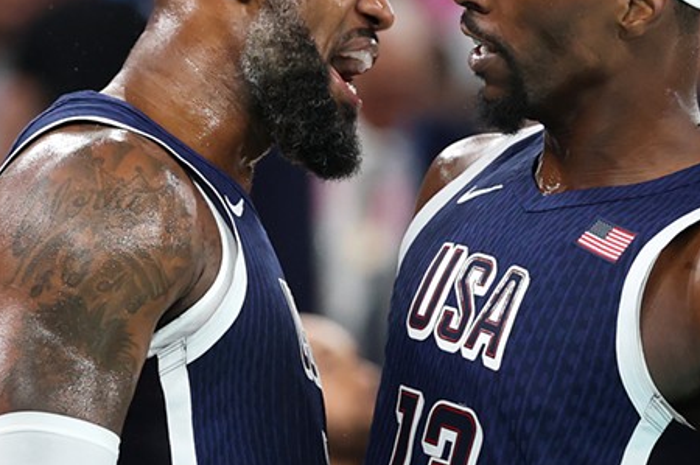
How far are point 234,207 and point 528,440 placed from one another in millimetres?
710

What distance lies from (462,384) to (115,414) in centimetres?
106

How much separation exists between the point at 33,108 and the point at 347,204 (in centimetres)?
126

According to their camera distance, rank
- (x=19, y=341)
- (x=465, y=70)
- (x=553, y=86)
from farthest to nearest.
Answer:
(x=465, y=70), (x=553, y=86), (x=19, y=341)

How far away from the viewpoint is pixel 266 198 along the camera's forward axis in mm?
13243

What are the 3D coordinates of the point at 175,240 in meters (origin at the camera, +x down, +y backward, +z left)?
(0.01, -6.64, 0.29)

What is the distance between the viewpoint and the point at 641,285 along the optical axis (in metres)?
6.98

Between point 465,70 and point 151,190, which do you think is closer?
point 151,190

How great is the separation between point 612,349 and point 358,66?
1224 millimetres

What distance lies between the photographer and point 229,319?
7.01 metres

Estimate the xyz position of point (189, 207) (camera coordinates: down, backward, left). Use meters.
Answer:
(-0.04, -6.80, 0.28)

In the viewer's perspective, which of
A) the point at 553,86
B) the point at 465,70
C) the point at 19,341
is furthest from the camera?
the point at 465,70

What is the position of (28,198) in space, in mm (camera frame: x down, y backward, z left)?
(-57, -6607, 538)

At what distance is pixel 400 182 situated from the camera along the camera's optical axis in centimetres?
1562

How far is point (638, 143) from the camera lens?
7.51 meters

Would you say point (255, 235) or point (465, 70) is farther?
point (465, 70)

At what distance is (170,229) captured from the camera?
262 inches

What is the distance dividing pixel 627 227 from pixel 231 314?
2.49 feet

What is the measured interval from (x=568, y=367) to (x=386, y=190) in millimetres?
8406

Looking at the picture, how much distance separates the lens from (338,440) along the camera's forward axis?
376 inches

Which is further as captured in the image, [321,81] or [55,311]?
[321,81]

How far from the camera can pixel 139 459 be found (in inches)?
276

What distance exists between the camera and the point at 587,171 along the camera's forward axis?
25.0 feet
